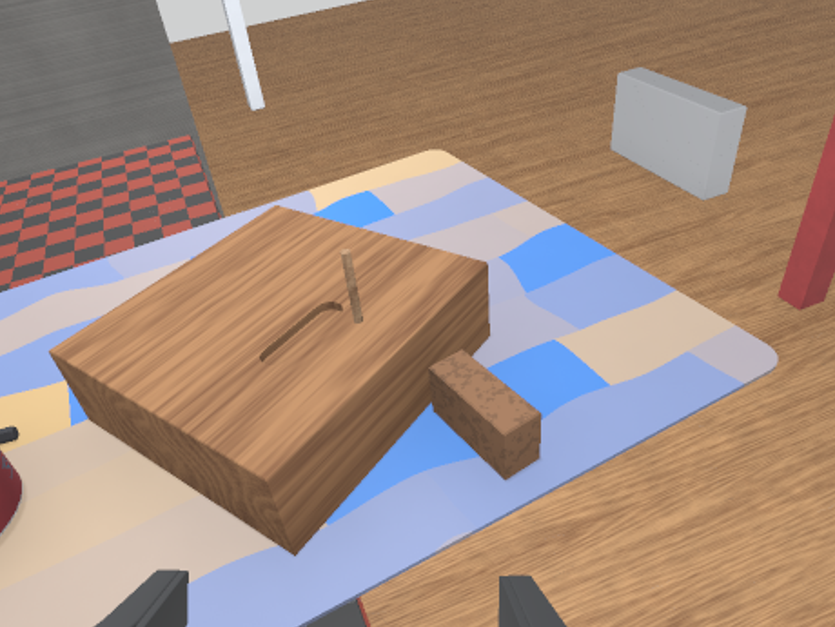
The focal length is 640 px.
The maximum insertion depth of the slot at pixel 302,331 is 0.005 m.
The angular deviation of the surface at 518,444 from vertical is 0 deg.
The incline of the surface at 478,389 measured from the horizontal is 0 deg.
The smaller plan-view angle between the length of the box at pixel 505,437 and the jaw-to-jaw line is 57 deg.
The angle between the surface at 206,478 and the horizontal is 90 deg.
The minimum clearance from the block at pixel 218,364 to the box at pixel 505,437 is 0.004 m.
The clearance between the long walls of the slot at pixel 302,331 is 0.014 m.
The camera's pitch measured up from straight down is 53 deg.
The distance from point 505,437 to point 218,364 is 0.125 m.
